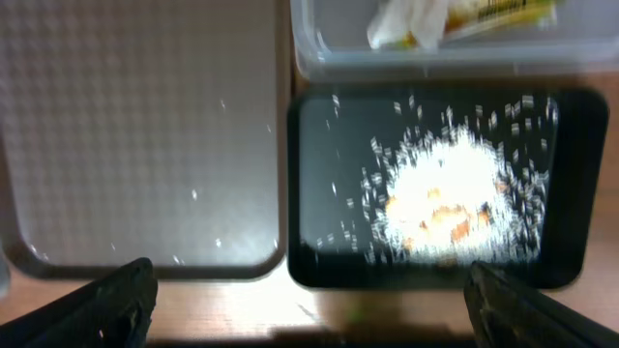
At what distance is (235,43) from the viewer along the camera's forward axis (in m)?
0.285

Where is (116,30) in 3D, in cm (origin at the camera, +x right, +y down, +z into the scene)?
(-17.4, -13.1, 28.5)

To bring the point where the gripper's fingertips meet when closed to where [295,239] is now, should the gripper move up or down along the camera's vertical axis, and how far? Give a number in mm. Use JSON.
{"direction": "down", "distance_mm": 32}

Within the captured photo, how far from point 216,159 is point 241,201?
4.8 cm

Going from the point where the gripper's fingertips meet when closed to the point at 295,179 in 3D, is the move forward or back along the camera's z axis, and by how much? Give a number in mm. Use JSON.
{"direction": "forward", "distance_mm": 211}

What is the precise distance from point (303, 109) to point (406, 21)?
113 mm

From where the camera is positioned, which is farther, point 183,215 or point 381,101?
point 183,215

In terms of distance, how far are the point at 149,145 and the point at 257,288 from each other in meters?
0.181

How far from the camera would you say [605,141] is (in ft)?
0.924

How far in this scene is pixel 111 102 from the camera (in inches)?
11.69

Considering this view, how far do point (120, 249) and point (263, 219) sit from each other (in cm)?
15.5

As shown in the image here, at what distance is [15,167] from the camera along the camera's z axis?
1.016 feet

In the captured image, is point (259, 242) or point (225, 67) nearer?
point (225, 67)

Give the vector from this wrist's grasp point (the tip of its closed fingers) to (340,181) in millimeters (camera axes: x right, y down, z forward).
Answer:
(33, -27, 211)

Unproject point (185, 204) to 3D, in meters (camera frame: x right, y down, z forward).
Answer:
(-0.122, 0.032, 0.314)

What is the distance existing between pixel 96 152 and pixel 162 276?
14.3 cm

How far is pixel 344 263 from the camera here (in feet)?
1.053

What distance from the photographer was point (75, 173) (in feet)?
1.017

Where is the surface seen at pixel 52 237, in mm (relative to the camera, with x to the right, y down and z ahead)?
(-264, 67, 323)

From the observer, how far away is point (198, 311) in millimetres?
334

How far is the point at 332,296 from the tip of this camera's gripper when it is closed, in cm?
25.3

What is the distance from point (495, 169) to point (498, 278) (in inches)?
10.14

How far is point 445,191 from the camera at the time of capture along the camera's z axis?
11.98 inches

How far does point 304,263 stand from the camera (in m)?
0.321
